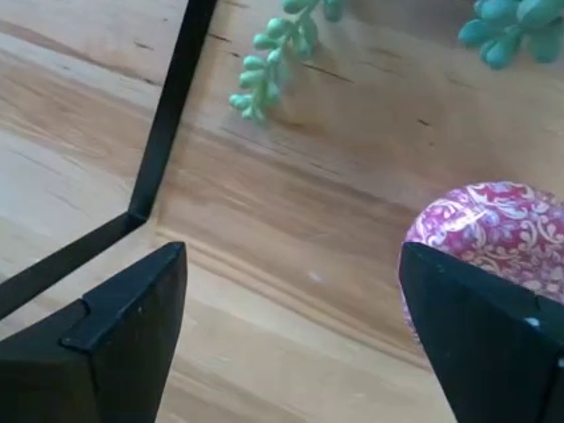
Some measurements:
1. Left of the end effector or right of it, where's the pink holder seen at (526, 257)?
right
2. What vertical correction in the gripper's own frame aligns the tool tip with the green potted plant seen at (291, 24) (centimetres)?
up 5.5
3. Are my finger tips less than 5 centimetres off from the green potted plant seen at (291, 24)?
no
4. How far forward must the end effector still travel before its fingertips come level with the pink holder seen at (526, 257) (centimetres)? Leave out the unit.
0.8
